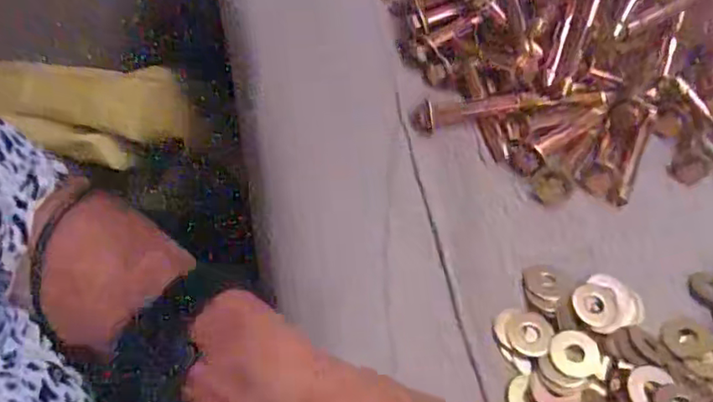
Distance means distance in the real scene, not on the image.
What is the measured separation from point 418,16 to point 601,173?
0.454 feet

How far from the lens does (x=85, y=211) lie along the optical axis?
27.3 centimetres

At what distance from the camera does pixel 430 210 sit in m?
0.308

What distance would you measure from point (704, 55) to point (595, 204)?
14.0 centimetres

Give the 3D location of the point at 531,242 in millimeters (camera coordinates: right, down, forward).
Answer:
(89, 21, 303)

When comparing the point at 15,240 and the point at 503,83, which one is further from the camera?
the point at 503,83

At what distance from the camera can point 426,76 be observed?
0.347m

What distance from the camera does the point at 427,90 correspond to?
0.342 m

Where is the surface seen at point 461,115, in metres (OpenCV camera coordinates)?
(0.059, -0.048, 0.332)

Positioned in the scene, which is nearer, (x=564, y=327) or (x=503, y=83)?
(x=564, y=327)

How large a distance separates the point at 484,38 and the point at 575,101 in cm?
6.6

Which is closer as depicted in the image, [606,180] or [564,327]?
[564,327]

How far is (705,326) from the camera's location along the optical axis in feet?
0.926

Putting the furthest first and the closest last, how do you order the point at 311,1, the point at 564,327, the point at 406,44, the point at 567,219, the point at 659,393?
the point at 311,1, the point at 406,44, the point at 567,219, the point at 564,327, the point at 659,393

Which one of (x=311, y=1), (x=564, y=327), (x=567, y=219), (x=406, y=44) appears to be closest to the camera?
(x=564, y=327)

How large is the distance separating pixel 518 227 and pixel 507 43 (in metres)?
0.105

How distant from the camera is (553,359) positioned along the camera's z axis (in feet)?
0.866

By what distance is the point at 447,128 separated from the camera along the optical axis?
1.086 feet

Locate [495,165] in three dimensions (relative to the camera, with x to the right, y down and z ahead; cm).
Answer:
(7.5, -1.9, 32.2)

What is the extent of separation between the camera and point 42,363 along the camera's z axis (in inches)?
10.15

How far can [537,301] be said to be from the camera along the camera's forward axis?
28.3 centimetres

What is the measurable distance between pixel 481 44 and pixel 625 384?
0.626 feet

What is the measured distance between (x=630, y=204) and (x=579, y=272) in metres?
0.058
